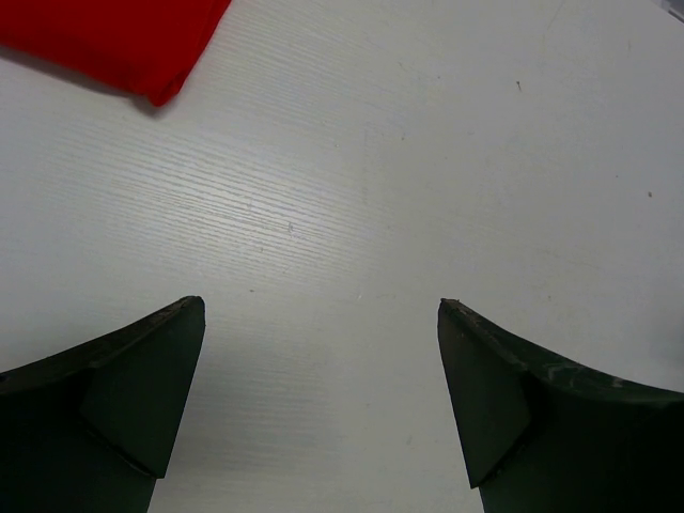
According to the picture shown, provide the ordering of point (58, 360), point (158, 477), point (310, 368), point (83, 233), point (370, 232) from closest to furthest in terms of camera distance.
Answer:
point (58, 360) → point (158, 477) → point (83, 233) → point (310, 368) → point (370, 232)

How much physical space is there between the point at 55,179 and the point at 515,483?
0.275 m

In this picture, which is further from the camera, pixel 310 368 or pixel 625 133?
pixel 625 133

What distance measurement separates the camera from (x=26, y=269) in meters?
0.239

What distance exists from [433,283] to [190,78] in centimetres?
23.4

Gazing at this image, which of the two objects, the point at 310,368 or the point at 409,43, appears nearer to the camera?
the point at 310,368

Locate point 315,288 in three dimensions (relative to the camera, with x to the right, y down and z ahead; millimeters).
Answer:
(-13, 20, 304)

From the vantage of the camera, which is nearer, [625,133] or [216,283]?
[216,283]

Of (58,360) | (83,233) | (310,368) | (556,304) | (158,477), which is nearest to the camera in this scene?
(58,360)

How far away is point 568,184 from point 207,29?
34.5 cm

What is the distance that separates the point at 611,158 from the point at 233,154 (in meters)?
0.385

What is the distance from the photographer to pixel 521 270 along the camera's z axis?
37.7 cm

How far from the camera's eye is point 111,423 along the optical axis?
9.1cm

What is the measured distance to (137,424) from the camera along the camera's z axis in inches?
4.03

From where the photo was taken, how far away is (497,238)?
14.49 inches

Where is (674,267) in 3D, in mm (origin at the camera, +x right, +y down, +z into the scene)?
(380, 8, 462)

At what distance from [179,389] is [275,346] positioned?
16.5cm

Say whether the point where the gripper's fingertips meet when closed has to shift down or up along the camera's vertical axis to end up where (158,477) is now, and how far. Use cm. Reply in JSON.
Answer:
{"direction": "down", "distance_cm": 4.3}

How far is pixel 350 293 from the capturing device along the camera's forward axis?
12.36 inches

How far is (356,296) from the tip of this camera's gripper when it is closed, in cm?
16.8

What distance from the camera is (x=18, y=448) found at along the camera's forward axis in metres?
0.065

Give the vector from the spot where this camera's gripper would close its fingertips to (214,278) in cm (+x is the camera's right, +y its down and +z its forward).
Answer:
(-7.4, -0.5, 12.9)

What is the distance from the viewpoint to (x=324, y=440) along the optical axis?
11.91 inches

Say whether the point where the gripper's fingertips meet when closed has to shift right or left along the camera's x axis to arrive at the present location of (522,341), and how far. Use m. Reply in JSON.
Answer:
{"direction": "right", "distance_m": 0.051}

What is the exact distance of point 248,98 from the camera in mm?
290

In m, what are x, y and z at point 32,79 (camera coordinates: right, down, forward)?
(-0.176, -0.106, 0.243)

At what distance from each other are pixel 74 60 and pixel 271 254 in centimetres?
16.3
